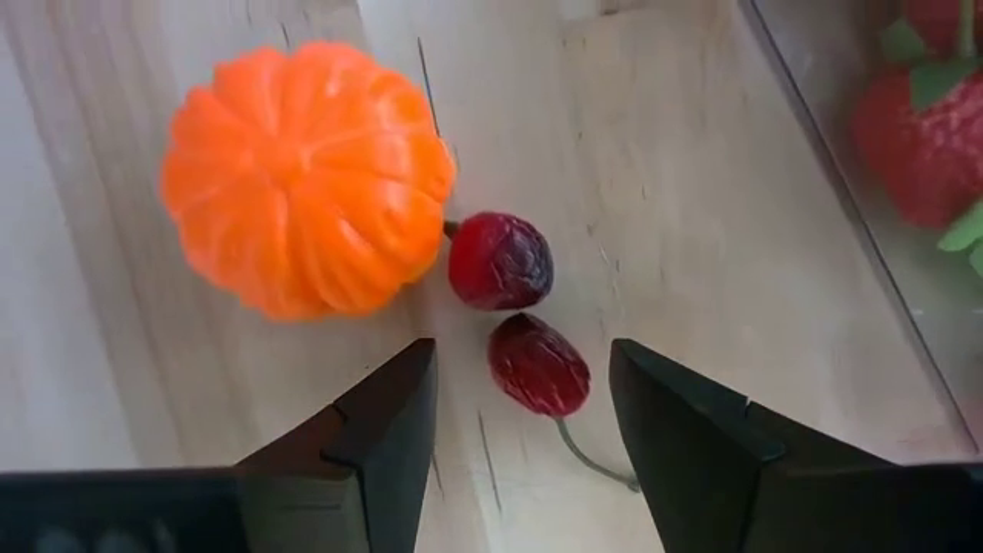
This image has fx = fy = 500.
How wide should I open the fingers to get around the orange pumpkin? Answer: ~2.0 inches.
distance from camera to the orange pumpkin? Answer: ~3.2 inches.
